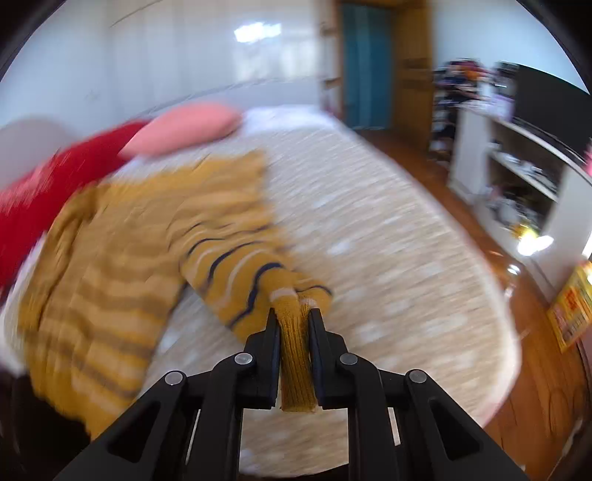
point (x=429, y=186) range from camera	1460 millimetres
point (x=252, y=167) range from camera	353 millimetres
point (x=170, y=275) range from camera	194 millimetres
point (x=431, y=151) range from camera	1821 millimetres
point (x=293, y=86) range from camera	1695 millimetres
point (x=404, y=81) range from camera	1922 millimetres
